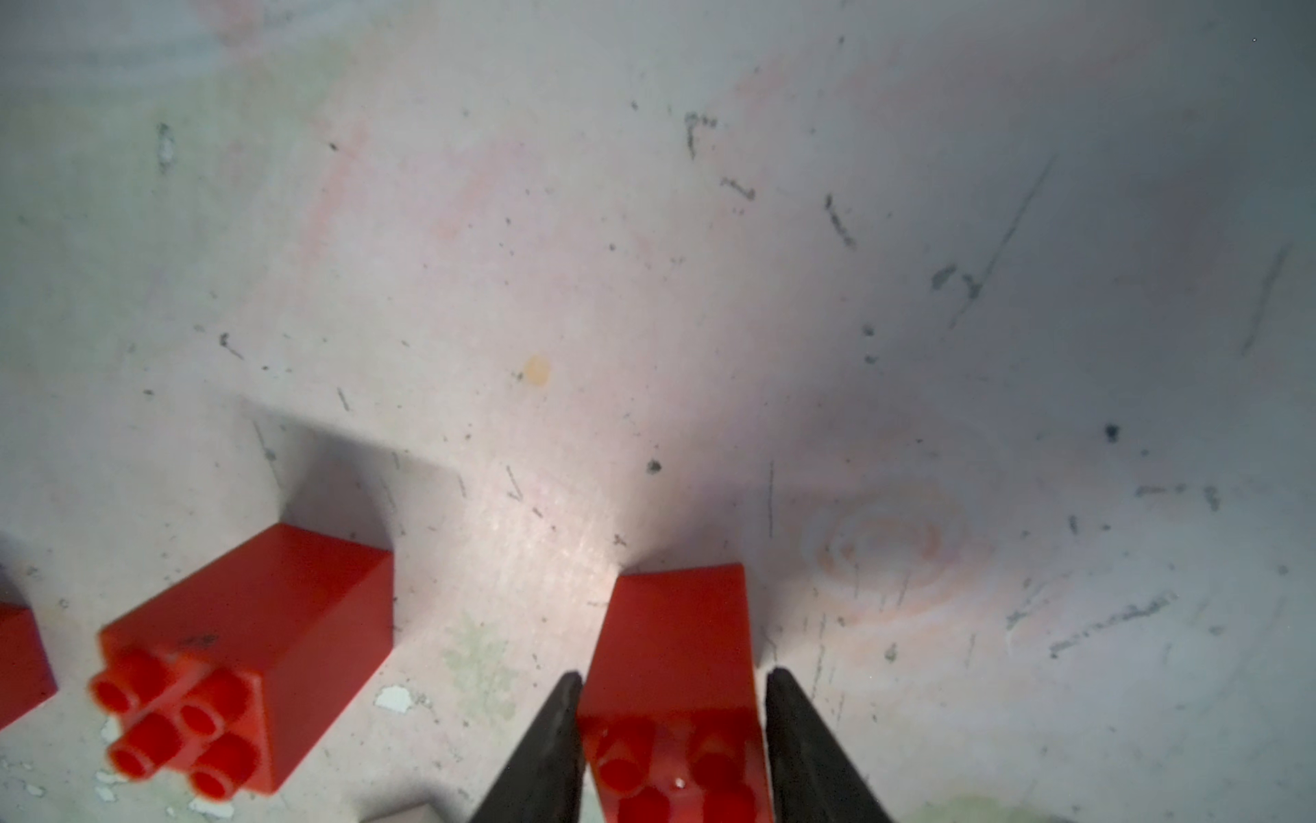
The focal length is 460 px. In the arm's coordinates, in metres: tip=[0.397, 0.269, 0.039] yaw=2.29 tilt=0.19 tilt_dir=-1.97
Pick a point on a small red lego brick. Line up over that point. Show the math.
Small red lego brick: pixel (244, 655)
Going straight down, the gripper lands at: (668, 689)
Error right in the picture ~ -0.079 m
Error up in the picture ~ 0.011 m
Picture right, in the arm's axes = (cos(yaw), sin(yaw)) = (cos(2.29), sin(2.29)) = (-0.659, 0.752)
Picture up, in the arm's axes = (-sin(yaw), cos(yaw)) = (-0.752, -0.659)
Move = error right * picture right + error up * picture up = -0.079 * (-0.659, 0.752) + 0.011 * (-0.752, -0.659) = (0.044, -0.067) m
Goal = tip + move = (0.397, 0.269) + (0.044, -0.067) = (0.441, 0.202) m
Length of the move = sqrt(0.044**2 + (-0.067)**2) = 0.080 m
Lined up before moving (within 0.02 m)? 0.080 >= 0.02, so no
